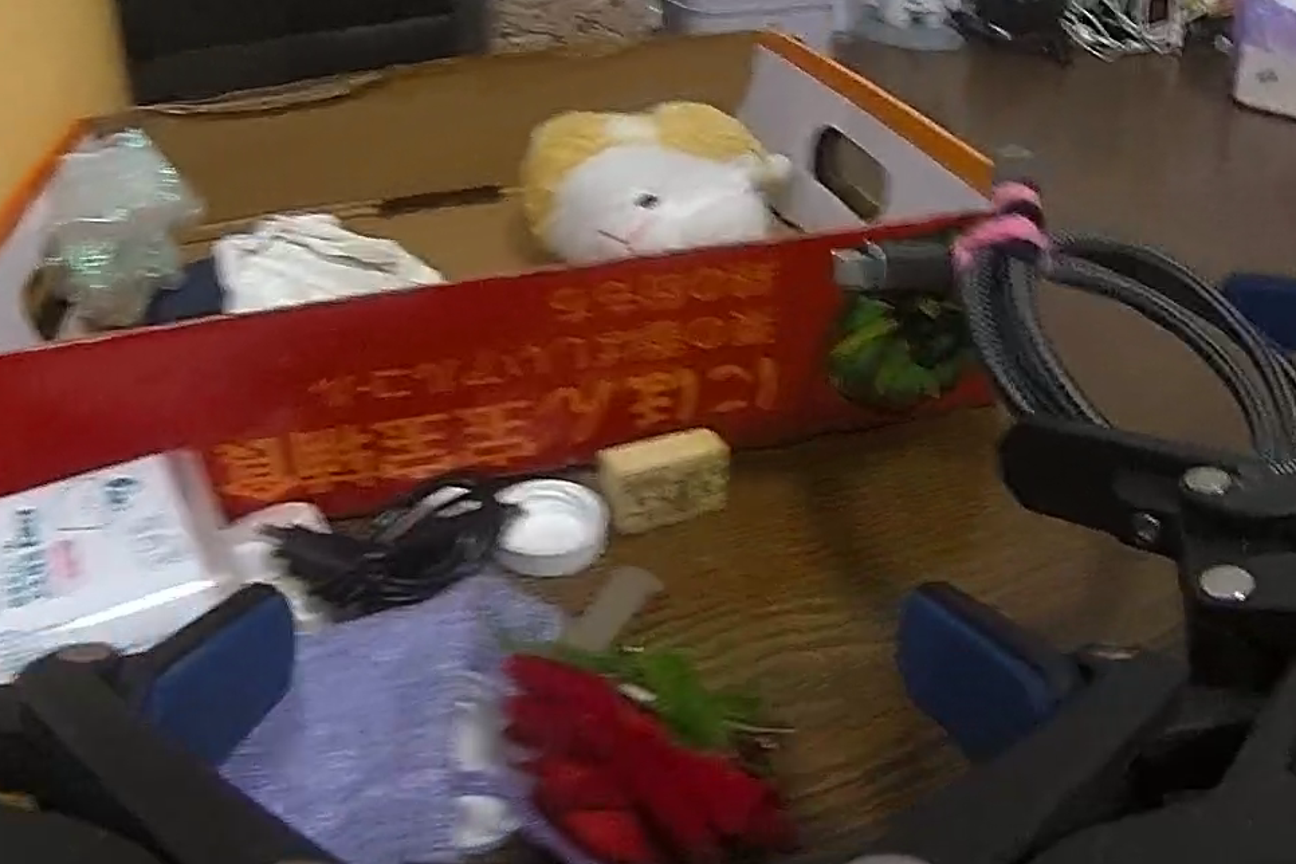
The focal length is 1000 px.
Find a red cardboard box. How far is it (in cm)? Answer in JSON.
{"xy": [526, 361], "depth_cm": 25.7}
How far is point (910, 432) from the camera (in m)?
0.30
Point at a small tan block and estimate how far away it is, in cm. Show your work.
Location: (654, 482)
Opposite edges: (604, 495), (728, 464)
Size in pixels = √((728 - 604)² + (495 - 464)²) = 128 px
Real size ≈ 3.5 cm
Distance from the camera = focal length × real size / size in pixels = 1000 × 3.5 / 128 = 27.3 cm
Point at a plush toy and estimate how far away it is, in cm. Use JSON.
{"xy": [660, 179], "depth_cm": 33.3}
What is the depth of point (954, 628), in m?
0.12
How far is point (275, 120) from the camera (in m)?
0.43
